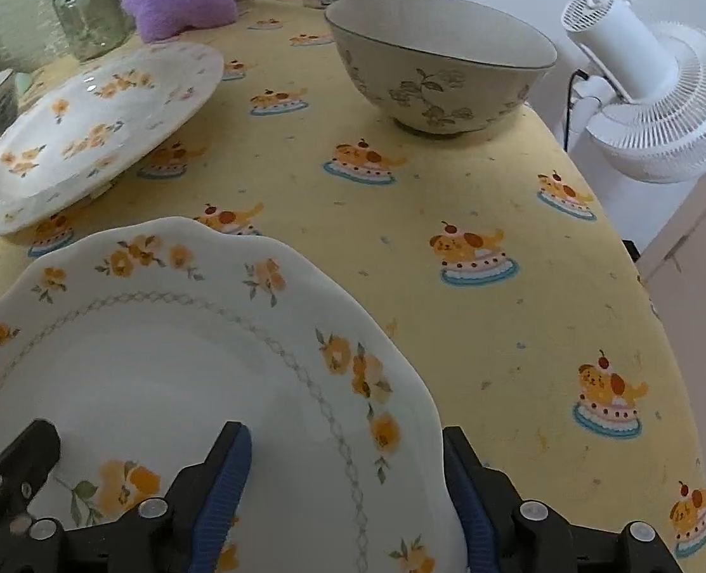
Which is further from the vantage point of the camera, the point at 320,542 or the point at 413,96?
the point at 413,96

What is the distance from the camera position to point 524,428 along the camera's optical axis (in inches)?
4.99

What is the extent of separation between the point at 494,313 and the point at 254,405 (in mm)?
100

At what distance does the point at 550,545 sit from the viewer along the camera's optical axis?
59 mm

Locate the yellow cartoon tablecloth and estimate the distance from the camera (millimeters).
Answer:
[471,204], 186 millimeters

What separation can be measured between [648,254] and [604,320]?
1.118m

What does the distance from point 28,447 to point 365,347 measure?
122 mm

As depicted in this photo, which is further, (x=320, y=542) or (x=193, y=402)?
(x=193, y=402)

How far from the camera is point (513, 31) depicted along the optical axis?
18.7 centimetres

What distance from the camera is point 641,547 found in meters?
0.051

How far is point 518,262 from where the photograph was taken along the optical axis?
16.8 centimetres

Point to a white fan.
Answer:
(661,90)

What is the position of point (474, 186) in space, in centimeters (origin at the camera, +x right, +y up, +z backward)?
(6.3, 5.3, -19.4)

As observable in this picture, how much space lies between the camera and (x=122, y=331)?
0.130 meters

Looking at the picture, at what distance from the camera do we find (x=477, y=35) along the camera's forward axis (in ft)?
0.665

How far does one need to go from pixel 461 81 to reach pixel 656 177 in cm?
43.0

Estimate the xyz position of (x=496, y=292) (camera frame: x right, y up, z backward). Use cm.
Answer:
(6.1, -0.2, -15.8)

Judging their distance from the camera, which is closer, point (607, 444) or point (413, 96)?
point (607, 444)

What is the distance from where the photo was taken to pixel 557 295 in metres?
0.159
